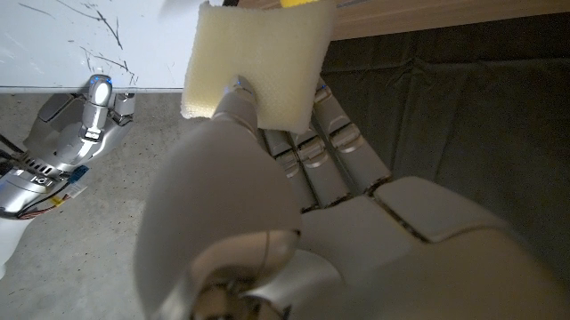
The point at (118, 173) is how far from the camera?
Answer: It's roughly 79.4 centimetres from the lens.
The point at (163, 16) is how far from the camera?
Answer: It's roughly 19.7 centimetres from the lens.
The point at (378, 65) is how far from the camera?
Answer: It's roughly 54.2 centimetres from the lens.
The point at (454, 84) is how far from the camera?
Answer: It's roughly 44.9 centimetres from the lens.
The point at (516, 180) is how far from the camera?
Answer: It's roughly 42.2 centimetres from the lens.
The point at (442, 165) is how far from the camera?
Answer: It's roughly 50.1 centimetres from the lens.
